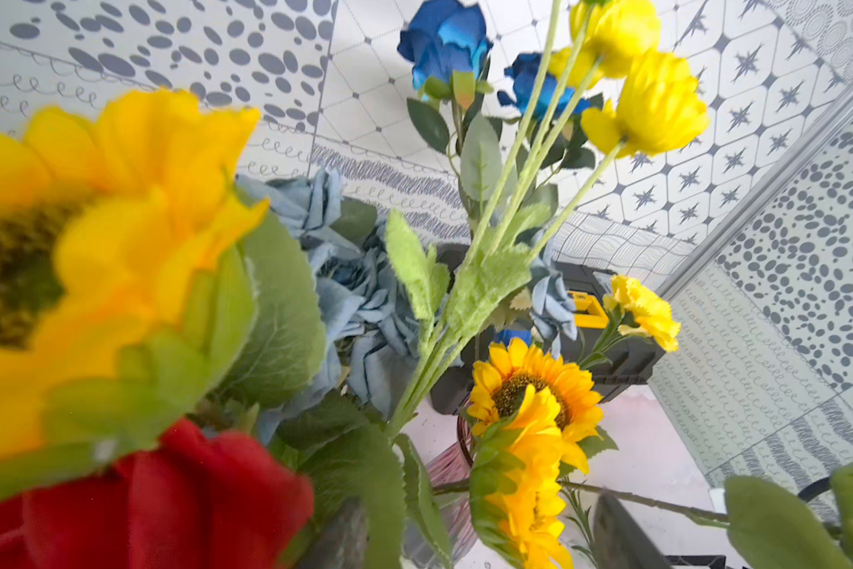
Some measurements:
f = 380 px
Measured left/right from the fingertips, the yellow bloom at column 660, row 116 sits 3 in to the right.
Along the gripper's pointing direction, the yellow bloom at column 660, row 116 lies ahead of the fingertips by 5 in.
